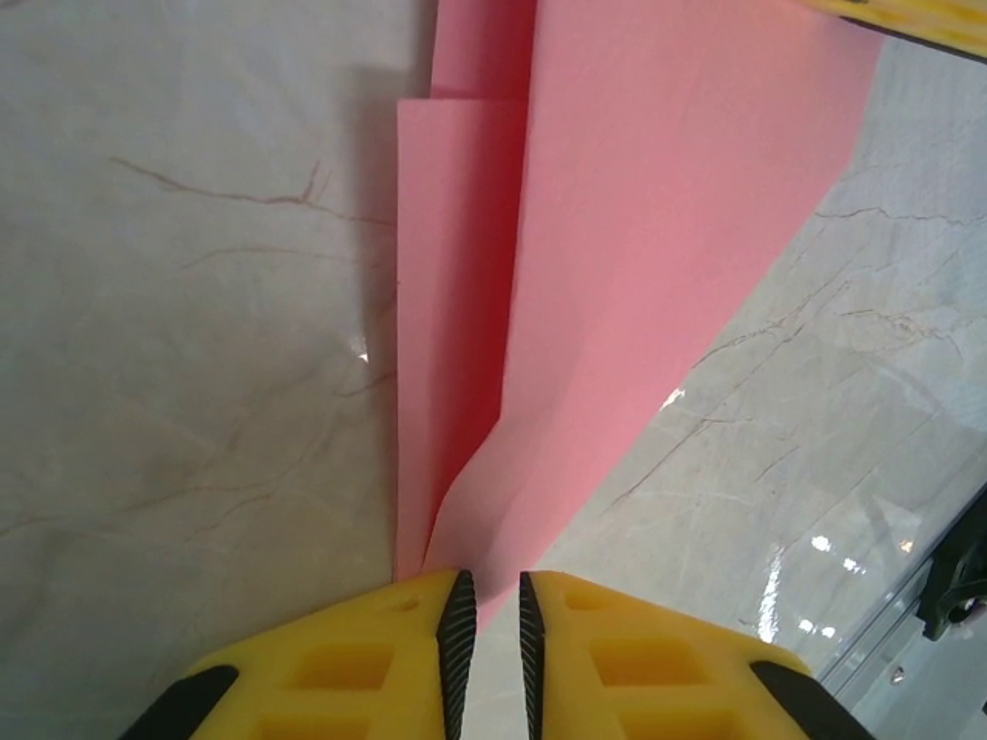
To aim the arm at the paper at [648, 232], jog it 2.4cm to the right and 5.1cm up.
In the gripper's forward direction, the gap from the tips to the paper at [648, 232] measures 2.2cm.
